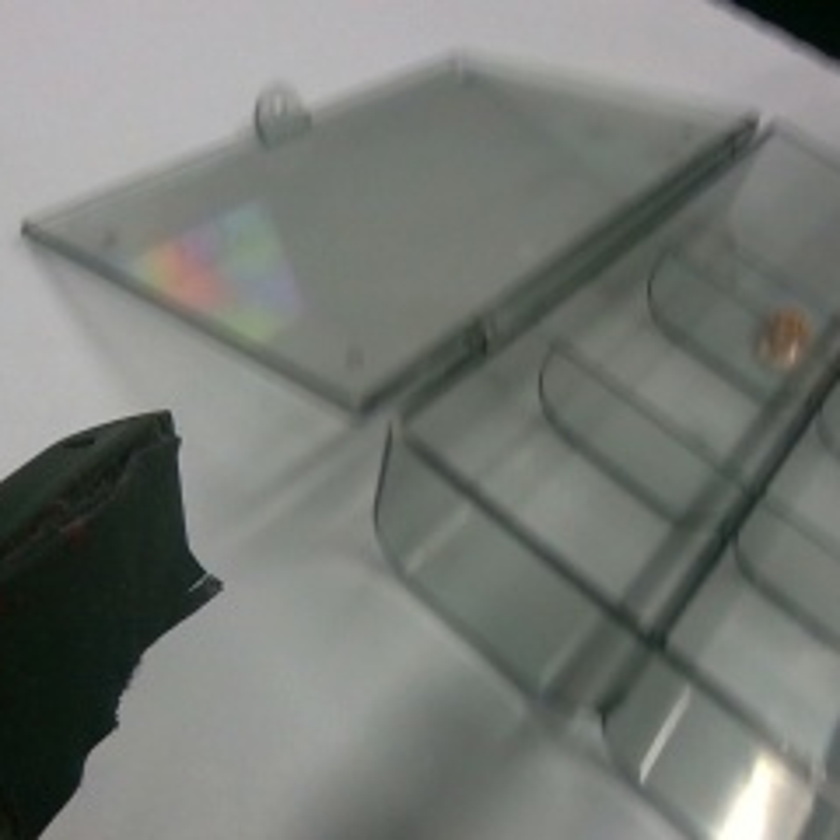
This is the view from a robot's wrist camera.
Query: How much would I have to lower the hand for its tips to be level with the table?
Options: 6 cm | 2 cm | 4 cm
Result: 6 cm
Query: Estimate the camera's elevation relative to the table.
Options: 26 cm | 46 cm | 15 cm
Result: 15 cm
